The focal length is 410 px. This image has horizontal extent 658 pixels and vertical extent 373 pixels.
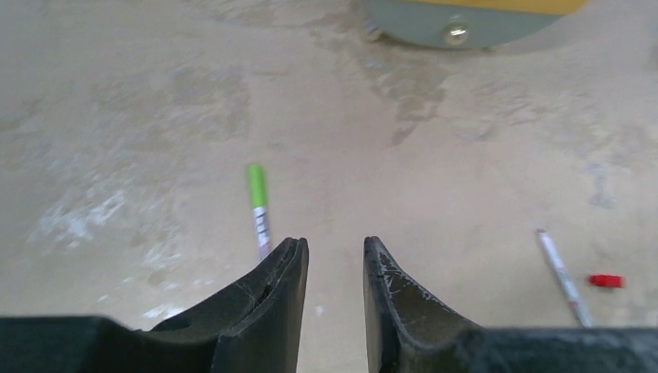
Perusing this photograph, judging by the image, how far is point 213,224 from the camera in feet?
1.259

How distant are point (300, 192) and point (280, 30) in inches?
7.14

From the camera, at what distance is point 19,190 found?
0.368 meters

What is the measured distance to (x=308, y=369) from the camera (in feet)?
1.194

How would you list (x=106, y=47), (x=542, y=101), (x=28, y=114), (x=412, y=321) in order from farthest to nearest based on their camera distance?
(x=542, y=101) → (x=106, y=47) → (x=28, y=114) → (x=412, y=321)

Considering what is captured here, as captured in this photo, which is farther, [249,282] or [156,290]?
[156,290]

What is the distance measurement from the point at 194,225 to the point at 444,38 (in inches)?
12.07

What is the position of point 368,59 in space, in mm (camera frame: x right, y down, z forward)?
(44, -141, 451)

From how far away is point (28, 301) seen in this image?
34.9cm

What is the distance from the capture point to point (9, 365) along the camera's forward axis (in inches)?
1.34

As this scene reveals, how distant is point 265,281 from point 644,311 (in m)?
0.493

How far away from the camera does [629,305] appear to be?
420 millimetres

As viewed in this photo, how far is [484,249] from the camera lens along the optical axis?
0.413 meters

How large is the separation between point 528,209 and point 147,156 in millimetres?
391

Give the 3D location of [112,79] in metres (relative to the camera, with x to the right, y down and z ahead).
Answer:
(-0.208, -0.103, 0.405)

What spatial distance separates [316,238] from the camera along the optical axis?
0.393m

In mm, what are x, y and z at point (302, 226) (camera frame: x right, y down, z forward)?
(-24, 38, 394)

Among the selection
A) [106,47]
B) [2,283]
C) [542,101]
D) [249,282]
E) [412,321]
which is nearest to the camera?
[412,321]

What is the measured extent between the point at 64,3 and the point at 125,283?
0.285m

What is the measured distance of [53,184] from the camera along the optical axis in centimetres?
37.3

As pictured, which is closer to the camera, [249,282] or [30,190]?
[249,282]

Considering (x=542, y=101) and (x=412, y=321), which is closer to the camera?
(x=412, y=321)

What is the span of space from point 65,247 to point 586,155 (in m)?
0.543
